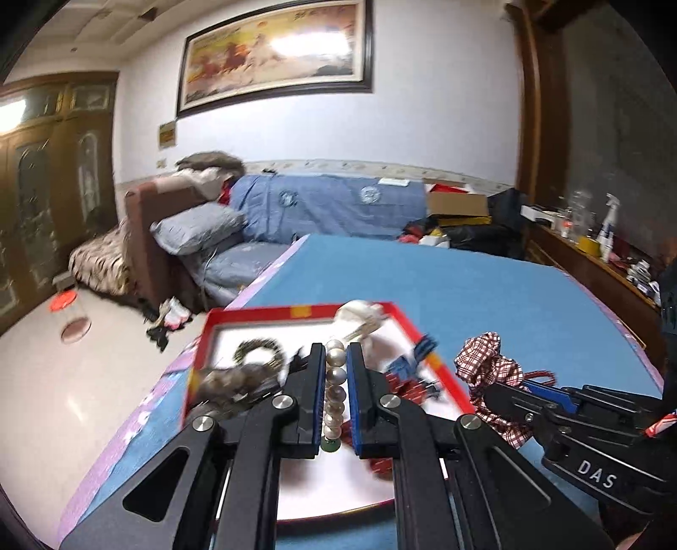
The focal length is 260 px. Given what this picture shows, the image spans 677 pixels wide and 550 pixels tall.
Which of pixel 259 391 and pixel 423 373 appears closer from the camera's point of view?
pixel 259 391

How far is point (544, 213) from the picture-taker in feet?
3.18

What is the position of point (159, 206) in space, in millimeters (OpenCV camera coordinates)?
(-1151, -499, 1354)

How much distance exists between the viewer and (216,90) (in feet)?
5.67

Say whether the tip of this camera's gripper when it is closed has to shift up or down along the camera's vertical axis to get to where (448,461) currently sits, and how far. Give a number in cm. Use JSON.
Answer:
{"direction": "down", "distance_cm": 2.0}

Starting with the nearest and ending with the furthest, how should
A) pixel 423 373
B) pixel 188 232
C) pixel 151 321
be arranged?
pixel 423 373 → pixel 188 232 → pixel 151 321

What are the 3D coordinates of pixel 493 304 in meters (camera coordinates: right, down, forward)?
(0.317, 0.044, 0.455)

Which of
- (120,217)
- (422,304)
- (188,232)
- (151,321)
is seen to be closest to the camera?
(422,304)

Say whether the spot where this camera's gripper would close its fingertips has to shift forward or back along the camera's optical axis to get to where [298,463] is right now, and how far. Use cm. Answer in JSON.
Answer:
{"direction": "forward", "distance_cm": 5.0}

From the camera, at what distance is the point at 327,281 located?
0.51m

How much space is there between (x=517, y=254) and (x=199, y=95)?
9.744ft

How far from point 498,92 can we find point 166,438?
241.7 centimetres

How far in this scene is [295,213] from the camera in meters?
1.76

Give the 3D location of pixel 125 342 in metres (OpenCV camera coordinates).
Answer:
(-1.449, 0.411, 1.306)

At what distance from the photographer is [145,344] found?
132.9 centimetres

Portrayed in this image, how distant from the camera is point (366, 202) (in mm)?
1674

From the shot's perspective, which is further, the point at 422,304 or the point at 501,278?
the point at 501,278

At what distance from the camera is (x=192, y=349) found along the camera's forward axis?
0.976 ft

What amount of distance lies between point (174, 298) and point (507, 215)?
2.32m

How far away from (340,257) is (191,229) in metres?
1.20

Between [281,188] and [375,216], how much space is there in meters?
0.73

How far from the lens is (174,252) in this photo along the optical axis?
1.33m

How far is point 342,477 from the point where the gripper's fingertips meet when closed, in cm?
13.3

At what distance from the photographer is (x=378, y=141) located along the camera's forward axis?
1.74 meters

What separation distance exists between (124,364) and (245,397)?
160.6 centimetres

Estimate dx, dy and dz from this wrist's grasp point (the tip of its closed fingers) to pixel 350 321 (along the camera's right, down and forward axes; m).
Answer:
(0.016, 0.007, 0.150)

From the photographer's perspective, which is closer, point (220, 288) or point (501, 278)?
point (501, 278)
